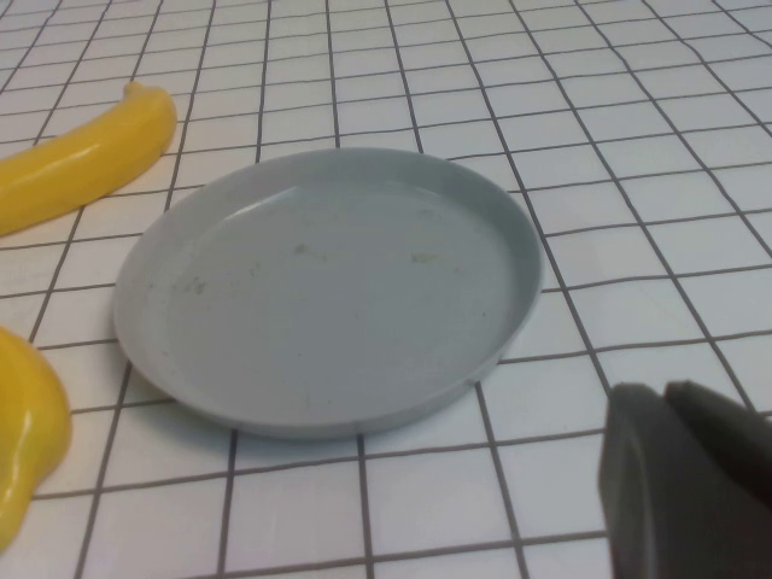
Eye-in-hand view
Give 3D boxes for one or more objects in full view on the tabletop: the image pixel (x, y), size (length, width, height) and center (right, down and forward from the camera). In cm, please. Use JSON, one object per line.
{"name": "gray plate", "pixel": [327, 293], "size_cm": [17.8, 17.2, 1.7], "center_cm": [-2.5, -0.7, 32.9]}

